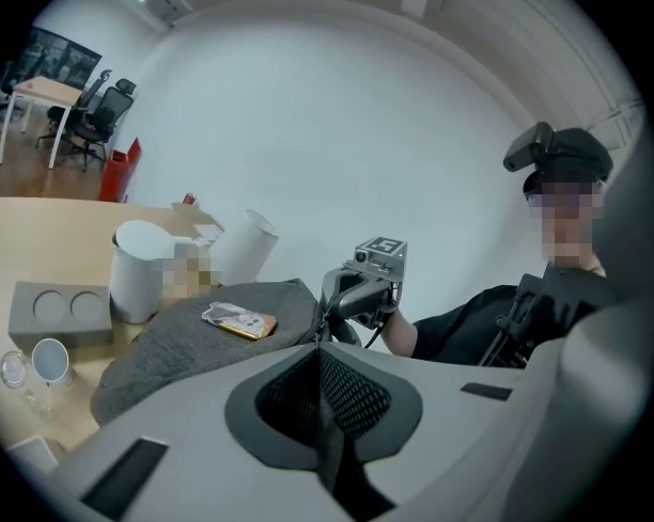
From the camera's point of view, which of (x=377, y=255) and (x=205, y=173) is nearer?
(x=377, y=255)

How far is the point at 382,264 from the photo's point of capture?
0.862 feet

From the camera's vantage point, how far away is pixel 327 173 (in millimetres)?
646

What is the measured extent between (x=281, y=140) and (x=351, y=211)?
478 millimetres

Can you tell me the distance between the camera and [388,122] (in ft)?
1.930

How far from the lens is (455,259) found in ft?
2.184

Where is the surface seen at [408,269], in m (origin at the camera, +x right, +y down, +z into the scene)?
(0.367, 0.039, 0.686)

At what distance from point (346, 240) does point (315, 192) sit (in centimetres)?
24.8

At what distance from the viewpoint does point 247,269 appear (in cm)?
36.7

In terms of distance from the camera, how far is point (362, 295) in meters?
0.194

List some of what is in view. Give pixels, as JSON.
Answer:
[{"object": "bag", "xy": [192, 341]}]

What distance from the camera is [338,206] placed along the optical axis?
66.5 cm

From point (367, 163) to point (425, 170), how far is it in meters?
0.277

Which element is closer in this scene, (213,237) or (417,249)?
(213,237)

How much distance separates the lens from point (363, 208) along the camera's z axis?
660 millimetres

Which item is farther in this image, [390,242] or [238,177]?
[238,177]

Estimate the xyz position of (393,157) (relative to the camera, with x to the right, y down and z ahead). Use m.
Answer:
(0.303, -0.458, 0.617)

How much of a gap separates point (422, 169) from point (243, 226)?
2.515 ft
